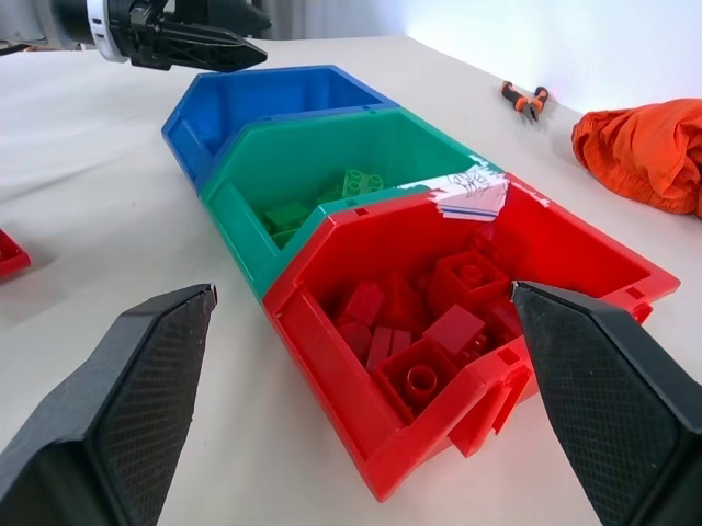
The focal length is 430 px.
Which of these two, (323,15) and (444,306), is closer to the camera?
(444,306)

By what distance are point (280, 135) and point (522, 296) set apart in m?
0.244

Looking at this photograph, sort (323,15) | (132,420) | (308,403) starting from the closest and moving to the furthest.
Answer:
(132,420) → (308,403) → (323,15)

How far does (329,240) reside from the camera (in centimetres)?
22.4

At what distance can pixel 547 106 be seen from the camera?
0.644 m

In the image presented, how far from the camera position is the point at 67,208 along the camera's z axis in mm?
340

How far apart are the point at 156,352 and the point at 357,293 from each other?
16.2cm

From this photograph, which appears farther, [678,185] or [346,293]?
[678,185]

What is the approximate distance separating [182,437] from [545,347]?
0.241 feet

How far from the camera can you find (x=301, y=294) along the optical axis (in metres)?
0.227

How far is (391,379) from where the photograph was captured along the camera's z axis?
19.1cm

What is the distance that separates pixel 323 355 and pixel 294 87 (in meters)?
0.305

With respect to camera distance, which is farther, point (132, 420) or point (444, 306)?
point (444, 306)

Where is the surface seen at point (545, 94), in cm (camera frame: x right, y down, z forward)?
(29.9, -25.0, 64.9)

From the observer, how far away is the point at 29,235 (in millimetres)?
311

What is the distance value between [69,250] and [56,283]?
0.112 ft

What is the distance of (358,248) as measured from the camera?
0.238 metres

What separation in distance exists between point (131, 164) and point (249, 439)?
0.299 meters

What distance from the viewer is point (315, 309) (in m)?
0.218

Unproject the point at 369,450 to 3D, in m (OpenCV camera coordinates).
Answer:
(0.009, 0.078, 0.176)

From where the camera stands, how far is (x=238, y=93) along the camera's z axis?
39.3 centimetres

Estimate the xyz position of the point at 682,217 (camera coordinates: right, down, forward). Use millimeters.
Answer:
(333, -43, 427)

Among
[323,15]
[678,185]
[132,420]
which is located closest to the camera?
[132,420]
